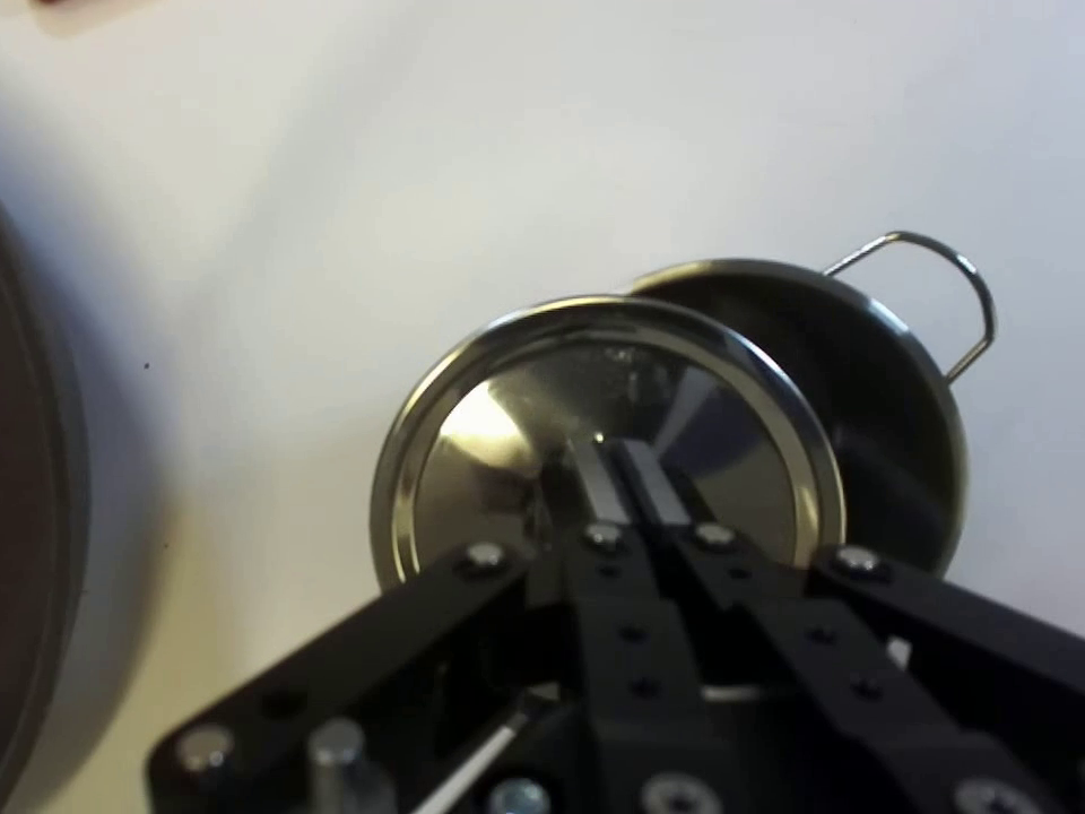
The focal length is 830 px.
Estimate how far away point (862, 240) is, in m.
0.229
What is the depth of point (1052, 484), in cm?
23.1
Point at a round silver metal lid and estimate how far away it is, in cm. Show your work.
Position in the image: (595, 369)
Opposite edges: (383, 446), (820, 425)
Size in pixels = sqrt((820 - 383)**2 + (446 - 425)**2) = 438 px
Physical size ~ 9.4 cm
Depth = focal length * physical size / size in pixels = 830 * 9.4 / 438 = 17.8 cm
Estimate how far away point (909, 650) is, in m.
0.112
